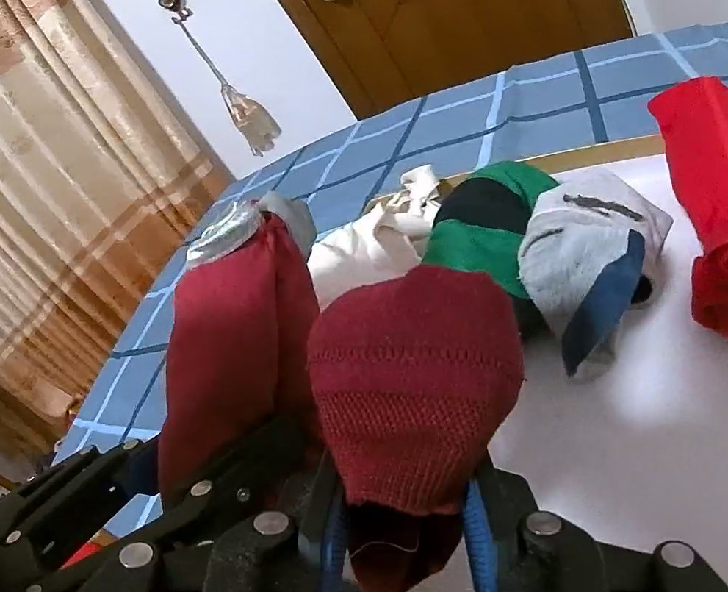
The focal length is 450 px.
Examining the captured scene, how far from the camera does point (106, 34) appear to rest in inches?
35.59

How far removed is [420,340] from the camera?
0.270ft

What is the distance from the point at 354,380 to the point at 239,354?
5.0 cm

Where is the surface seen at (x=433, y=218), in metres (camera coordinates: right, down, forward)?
(0.035, -0.039, 0.224)

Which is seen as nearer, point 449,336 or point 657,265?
point 449,336

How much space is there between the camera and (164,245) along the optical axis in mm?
1242

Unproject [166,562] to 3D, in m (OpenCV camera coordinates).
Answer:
(-0.034, 0.044, 0.061)

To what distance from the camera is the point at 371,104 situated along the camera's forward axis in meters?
1.113

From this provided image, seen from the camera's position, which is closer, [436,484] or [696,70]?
[436,484]

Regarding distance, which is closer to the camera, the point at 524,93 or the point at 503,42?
the point at 524,93

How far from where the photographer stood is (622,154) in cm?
22.0

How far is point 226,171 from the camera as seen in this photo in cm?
123.7

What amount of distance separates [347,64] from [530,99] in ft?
2.706

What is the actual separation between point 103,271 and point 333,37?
3.180ft

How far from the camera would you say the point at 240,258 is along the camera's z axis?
0.127 meters

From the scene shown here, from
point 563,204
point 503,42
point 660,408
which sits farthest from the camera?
point 503,42

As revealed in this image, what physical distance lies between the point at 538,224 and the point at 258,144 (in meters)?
1.139

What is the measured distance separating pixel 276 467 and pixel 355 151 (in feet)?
1.339

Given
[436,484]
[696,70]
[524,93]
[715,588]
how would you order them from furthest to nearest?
[524,93] > [696,70] > [436,484] > [715,588]

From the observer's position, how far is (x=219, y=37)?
99.6 centimetres

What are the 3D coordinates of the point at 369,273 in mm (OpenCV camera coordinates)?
(2, -11, 219)

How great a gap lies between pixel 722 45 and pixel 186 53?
1.163 m

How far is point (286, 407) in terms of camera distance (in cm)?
12.8
